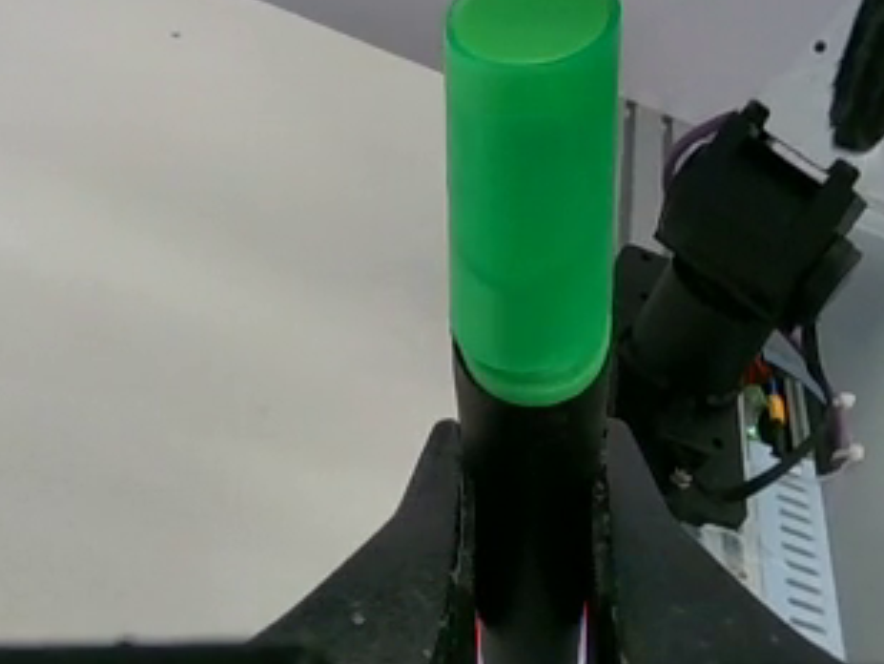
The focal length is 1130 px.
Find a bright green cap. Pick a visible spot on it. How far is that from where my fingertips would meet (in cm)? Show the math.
Where the fingertips would meet: pixel (535, 447), depth ≈ 14.9 cm
Bright green cap: pixel (527, 32), depth ≈ 9.3 cm
Forward = object depth - fingertip depth = 9.3 - 14.9 = -5.6 cm
Right of the fingertips ≈ 0.0 cm
Down from the fingertips ≈ -4.1 cm
Straight-line distance = √(forward² + right² + down²) = √((-5.6)² + 0.0² + (-4.1)²) = 6.9 cm
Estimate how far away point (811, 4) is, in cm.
78.2
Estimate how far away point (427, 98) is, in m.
0.730
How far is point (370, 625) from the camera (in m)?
0.084
